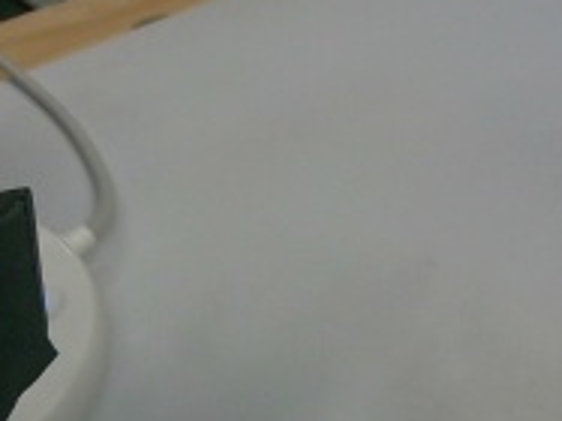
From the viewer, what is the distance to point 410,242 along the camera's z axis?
0.291 metres

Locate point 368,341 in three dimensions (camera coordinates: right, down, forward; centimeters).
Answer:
(3.3, 5.0, 25.0)

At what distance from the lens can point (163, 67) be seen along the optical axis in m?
0.383

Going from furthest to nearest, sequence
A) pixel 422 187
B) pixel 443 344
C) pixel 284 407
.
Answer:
pixel 422 187 → pixel 443 344 → pixel 284 407

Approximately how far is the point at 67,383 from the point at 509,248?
7.61 inches

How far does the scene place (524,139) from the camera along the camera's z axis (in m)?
0.353

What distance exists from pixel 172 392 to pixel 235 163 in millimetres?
128

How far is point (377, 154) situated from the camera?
0.335 m

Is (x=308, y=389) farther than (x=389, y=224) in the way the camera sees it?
No

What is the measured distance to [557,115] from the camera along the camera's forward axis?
1.215 ft

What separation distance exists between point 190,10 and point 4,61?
0.128 metres

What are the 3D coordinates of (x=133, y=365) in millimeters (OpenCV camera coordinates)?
(-53, 55, 237)

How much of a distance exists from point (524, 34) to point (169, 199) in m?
0.286

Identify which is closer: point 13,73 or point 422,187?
point 422,187

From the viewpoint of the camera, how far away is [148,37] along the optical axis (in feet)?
1.333

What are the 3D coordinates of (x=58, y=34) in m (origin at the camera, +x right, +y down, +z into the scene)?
(-0.148, -0.117, 0.434)

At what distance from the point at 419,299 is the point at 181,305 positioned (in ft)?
0.314

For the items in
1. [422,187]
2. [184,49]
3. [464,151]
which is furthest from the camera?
[184,49]

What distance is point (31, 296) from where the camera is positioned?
0.088 metres

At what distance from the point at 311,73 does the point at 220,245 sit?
149mm

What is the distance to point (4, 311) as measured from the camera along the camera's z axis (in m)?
0.082

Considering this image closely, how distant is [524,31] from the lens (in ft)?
1.458

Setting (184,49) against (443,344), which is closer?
(443,344)
